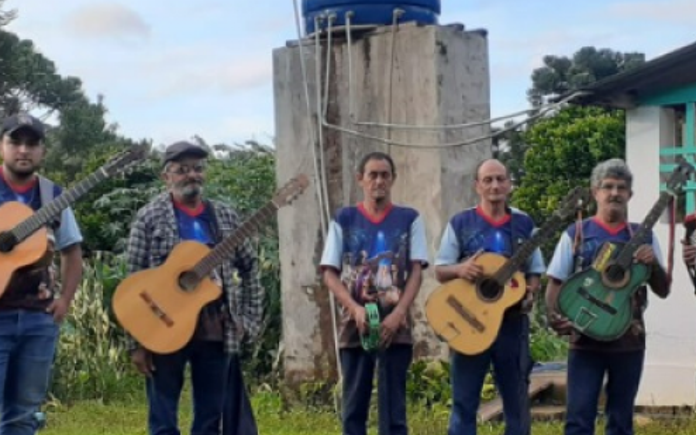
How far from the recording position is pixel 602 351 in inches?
257

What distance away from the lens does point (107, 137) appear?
103 ft

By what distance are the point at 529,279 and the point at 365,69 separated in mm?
3920

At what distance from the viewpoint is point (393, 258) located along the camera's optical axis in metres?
6.47

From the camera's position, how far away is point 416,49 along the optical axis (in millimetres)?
9841

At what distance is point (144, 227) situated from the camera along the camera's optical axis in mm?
6155

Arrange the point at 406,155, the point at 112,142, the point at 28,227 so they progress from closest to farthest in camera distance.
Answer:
the point at 28,227, the point at 406,155, the point at 112,142

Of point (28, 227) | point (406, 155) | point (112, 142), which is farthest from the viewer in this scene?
point (112, 142)

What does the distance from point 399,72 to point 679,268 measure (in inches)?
117

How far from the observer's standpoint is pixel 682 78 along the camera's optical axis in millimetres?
10565

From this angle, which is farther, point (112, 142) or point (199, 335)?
point (112, 142)

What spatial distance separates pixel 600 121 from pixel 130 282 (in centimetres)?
1826

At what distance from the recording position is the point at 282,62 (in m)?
10.5

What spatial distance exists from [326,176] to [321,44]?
1.04 metres

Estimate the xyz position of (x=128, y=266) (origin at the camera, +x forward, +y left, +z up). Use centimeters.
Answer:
(616, 104, -23)

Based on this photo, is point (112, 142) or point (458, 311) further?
point (112, 142)

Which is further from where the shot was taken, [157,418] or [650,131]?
[650,131]

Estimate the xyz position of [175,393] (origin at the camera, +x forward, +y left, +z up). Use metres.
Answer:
(6.15, 0.82, -0.84)

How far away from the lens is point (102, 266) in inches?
561

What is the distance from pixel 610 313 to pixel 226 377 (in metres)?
1.93

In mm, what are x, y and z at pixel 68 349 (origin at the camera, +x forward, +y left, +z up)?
(13063, 2817, -1336)

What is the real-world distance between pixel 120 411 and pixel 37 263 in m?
6.20

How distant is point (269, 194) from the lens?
15216 mm
